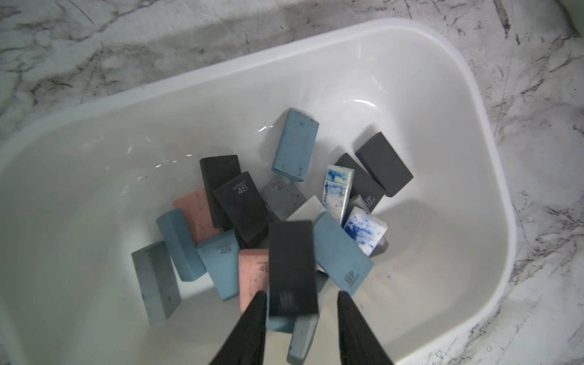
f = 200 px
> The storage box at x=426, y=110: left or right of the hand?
right
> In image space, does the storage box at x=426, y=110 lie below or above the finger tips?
above
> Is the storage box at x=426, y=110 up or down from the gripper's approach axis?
up
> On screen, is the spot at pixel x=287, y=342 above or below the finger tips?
below
